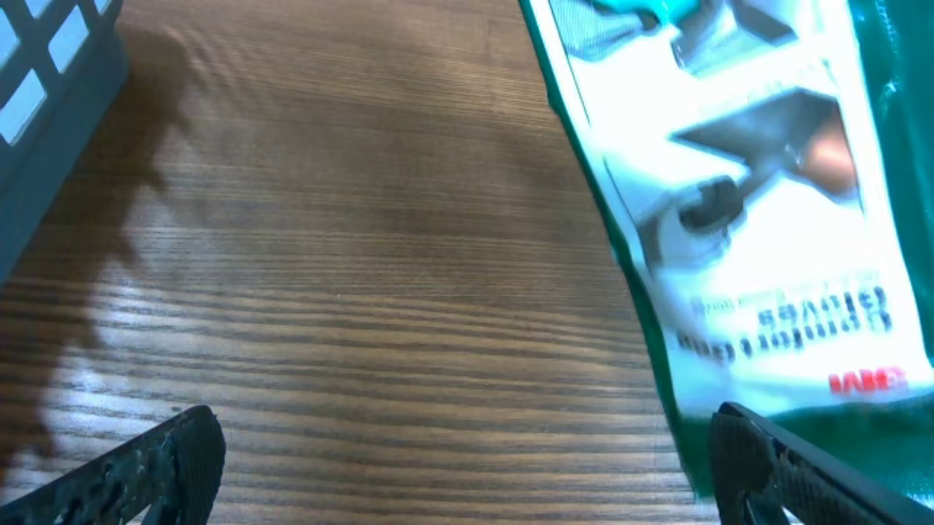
The packet: how do the jaws need to move on all three axes to get there?
Right by 6.7 centimeters / up by 5.6 centimeters / forward by 4.8 centimeters.
